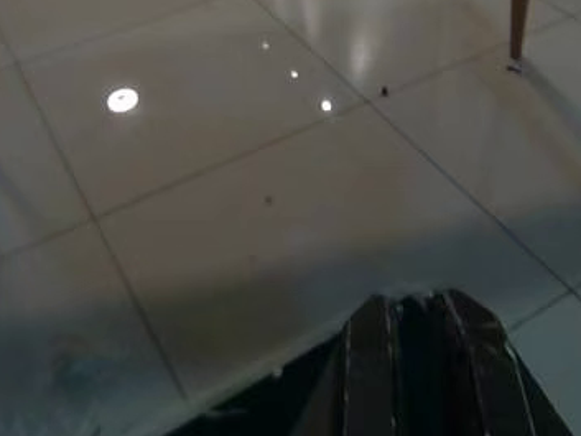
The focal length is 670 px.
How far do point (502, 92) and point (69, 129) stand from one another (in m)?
0.79

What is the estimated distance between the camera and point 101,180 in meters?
1.16

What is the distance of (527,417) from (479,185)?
103.6 centimetres

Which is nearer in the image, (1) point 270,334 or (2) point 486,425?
(2) point 486,425

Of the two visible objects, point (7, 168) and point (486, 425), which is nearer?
point (486, 425)

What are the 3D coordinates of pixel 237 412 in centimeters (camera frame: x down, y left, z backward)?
(24.5, 6.4, -85.3)

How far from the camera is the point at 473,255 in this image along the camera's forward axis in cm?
97.5

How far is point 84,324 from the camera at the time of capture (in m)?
0.97

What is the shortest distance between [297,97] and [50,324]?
0.58 m

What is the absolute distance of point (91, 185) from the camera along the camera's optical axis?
1.15m

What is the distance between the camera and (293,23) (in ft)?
4.67

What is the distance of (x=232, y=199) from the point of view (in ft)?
3.61

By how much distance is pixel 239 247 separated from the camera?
1.03 m

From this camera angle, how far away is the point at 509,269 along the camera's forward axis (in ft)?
3.13

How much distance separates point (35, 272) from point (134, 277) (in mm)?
151

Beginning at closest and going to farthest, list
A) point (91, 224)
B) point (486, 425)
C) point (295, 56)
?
point (486, 425)
point (91, 224)
point (295, 56)

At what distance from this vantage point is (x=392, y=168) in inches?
43.82

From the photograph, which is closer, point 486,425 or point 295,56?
point 486,425

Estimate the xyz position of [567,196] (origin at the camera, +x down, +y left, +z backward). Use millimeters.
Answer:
(-34, -444, -1034)

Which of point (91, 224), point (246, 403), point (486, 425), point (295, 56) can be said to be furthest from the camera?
point (295, 56)

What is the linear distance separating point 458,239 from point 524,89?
39.4 cm

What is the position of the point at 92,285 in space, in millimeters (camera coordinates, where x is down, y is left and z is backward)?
(99, 283, -1011)

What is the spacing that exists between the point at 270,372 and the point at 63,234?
0.42 m
